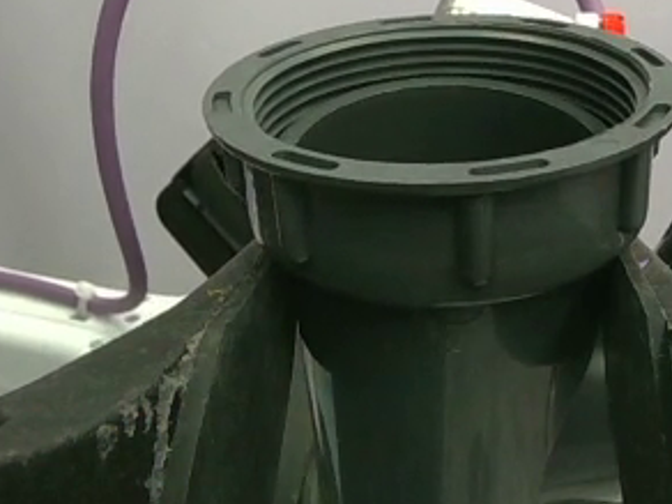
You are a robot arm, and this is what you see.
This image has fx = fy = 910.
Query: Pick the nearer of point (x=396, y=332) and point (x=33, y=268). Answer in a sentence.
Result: Between point (x=396, y=332) and point (x=33, y=268), the lens is nearest to point (x=396, y=332).
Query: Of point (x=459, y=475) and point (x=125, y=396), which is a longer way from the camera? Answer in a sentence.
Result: Depth comparison of point (x=459, y=475) and point (x=125, y=396): the farther is point (x=459, y=475).
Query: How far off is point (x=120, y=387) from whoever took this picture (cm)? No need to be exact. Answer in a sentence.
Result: Seen from the camera, point (x=120, y=387) lies at a depth of 9cm.
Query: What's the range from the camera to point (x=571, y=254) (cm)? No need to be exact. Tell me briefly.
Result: Point (x=571, y=254) has a depth from the camera of 11cm.
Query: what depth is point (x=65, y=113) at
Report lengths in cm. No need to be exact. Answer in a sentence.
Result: The distance between the camera and point (x=65, y=113) comes out to 66cm.
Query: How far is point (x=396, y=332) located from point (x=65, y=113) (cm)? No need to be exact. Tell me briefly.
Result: As the crow flies, point (x=396, y=332) to point (x=65, y=113) is 59cm.
